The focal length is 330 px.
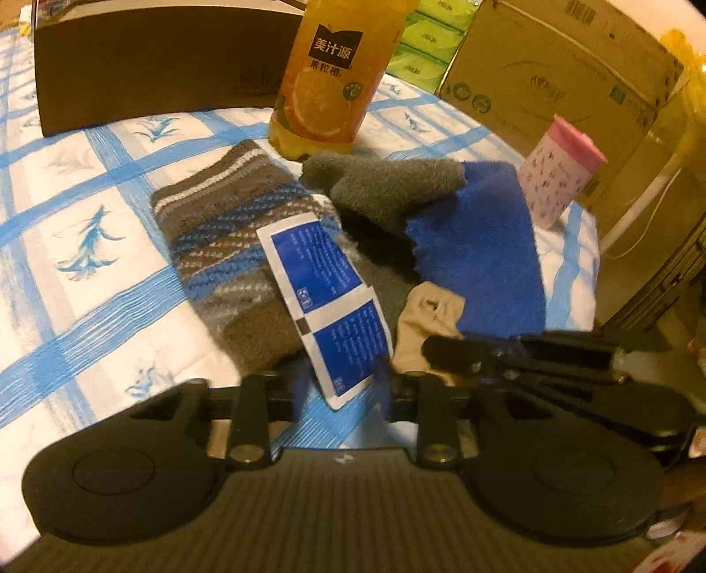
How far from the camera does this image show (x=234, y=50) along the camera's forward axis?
0.255 m

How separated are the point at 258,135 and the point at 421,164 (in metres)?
0.187

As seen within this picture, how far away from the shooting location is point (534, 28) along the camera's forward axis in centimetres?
39.8

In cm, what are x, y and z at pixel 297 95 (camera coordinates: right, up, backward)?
(-4.0, 15.6, -24.7)

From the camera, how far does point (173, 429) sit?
61 mm

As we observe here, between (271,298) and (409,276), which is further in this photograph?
(409,276)

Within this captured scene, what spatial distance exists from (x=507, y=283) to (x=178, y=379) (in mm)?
206

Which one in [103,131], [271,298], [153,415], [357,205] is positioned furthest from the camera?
[103,131]

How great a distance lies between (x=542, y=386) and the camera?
10.7 centimetres

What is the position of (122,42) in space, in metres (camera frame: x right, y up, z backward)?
(-0.196, 0.209, -0.181)

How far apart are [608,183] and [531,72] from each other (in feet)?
0.859

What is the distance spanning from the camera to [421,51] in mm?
557

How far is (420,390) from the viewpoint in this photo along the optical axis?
0.091 m

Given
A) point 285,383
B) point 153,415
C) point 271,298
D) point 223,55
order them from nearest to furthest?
point 153,415 → point 285,383 → point 271,298 → point 223,55

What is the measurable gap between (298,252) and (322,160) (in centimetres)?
9.5

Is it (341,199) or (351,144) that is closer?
(341,199)

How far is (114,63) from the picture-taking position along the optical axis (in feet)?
0.635

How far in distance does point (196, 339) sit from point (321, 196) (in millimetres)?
120

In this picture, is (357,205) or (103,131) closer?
(357,205)

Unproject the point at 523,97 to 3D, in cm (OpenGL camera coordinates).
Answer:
(34.5, 35.1, -49.3)

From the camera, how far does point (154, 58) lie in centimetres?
21.5

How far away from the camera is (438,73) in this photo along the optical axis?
576 mm

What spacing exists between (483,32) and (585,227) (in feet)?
1.387
